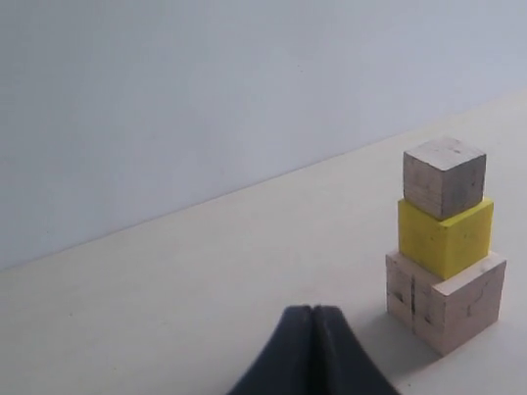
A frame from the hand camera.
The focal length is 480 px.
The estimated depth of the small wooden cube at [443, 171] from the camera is 38.6 centimeters.
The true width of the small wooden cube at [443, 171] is 6.7 centimeters.
